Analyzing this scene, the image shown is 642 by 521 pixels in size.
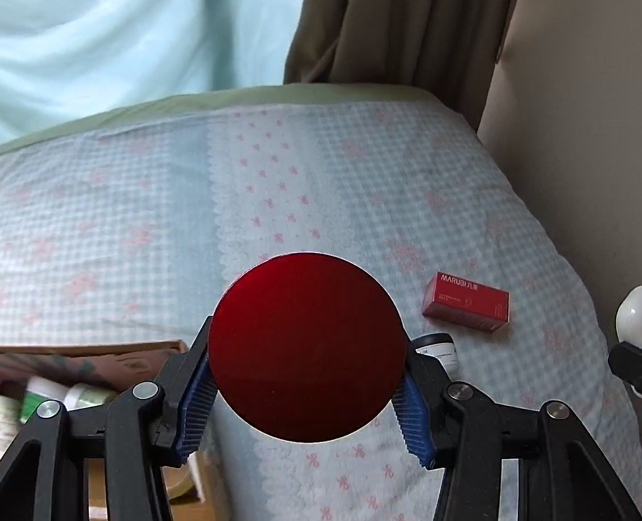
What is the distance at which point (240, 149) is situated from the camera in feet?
1.73

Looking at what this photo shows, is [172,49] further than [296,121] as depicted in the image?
Yes

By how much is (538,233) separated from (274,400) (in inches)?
22.60

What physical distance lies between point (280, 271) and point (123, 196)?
18.55 inches

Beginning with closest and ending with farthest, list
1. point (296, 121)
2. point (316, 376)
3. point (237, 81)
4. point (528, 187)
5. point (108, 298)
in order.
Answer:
point (316, 376)
point (108, 298)
point (296, 121)
point (528, 187)
point (237, 81)

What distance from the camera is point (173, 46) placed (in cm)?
68.5

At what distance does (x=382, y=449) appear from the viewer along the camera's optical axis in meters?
0.32

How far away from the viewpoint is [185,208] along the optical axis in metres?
0.46

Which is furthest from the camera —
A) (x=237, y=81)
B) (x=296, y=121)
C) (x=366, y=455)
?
(x=237, y=81)

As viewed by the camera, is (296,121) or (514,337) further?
(296,121)

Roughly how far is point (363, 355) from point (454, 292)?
32.3 cm

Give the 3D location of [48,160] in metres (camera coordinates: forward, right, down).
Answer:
(0.482, -0.512, -0.181)

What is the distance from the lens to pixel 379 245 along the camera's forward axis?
45.2 centimetres

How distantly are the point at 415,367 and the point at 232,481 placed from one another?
298 mm

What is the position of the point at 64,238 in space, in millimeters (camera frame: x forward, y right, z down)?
(407, -376, -27)

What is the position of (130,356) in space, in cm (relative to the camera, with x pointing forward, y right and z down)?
(26.5, -16.8, 8.8)

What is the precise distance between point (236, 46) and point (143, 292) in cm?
68.6

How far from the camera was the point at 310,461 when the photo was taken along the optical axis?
0.31 metres

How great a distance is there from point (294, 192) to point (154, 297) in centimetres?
24.1

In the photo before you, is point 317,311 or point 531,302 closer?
point 317,311

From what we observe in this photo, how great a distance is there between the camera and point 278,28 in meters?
0.73

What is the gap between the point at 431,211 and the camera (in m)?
0.49

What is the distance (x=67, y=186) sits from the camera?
455 mm
